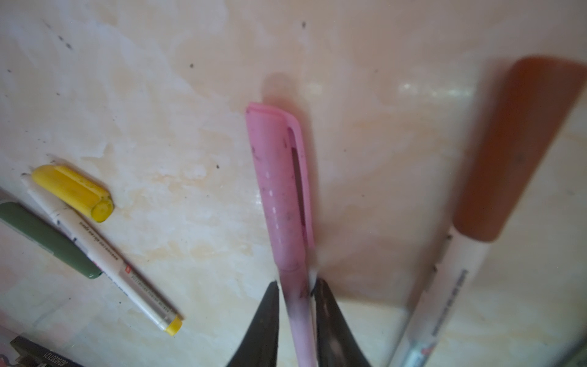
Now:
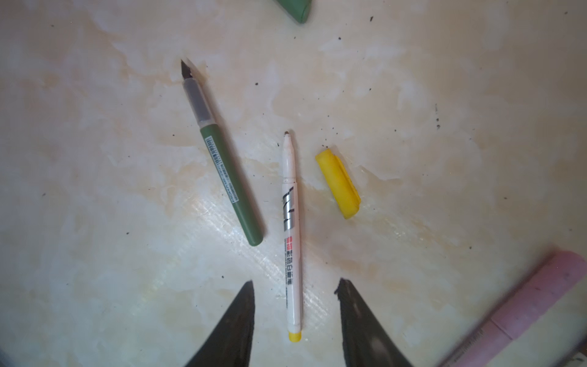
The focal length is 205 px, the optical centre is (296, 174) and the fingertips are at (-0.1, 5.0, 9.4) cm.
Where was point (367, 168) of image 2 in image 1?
[85, 155]
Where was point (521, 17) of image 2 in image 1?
out of view
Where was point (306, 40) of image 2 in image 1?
out of view
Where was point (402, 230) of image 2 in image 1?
[156, 194]
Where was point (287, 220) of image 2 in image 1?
[80, 249]
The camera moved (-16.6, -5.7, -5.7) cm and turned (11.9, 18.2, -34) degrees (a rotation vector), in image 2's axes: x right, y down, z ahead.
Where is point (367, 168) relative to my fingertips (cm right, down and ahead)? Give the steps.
Match in image 1: (85, 155)
Lens distortion: small
Without the rotation = (85, 155) rotated by (-11.9, -18.2, 34) degrees = (-21, 11)
Shift in x = -21 - 367 = -388 px
Pixels from centre = -21 - 296 = -317 px
Depth = (focal length * move right - pixels from centre * move ahead) / shift = (205 * (-16.6) - (-317) * (-5.7)) / (-388) = (-3403 - 1806.9) / (-388) = -5209.9 / (-388) = 13.4 cm
Right of the camera = (x - centre x) * depth / focal length = (367 - 296) * 13.4 / 205 = 4.6 cm
Down from the camera = (y - centre y) * depth / focal length = (168 - 174) * 13.4 / 205 = -0.4 cm
Offset = (right, down, depth) - fingertips = (4.6, -0.4, 13.4) - (-0.1, 5.0, 9.4) = (4.7, -5.4, 4.0) cm
Between the fingers? no
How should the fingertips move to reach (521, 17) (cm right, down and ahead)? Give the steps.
Match in image 1: out of view, so can't triangulate
Depth ~ 11.9 cm
Right of the camera ~ 13.1 cm
Down from the camera ~ -8.6 cm
Offset = (right, down, depth) - fingertips = (13.1, -8.6, 11.9) - (-0.1, 5.0, 9.4) = (13.2, -13.6, 2.5) cm
Between the fingers? no
